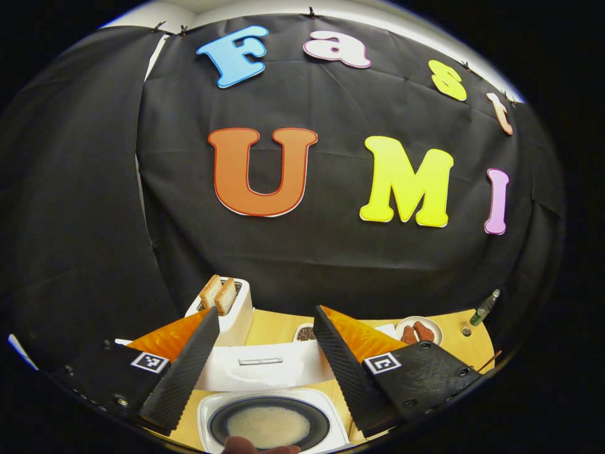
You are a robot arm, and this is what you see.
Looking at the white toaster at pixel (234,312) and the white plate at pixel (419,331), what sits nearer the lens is the white toaster.
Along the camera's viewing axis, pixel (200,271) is 0.66 m out.
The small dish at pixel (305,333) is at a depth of 0.48 m.
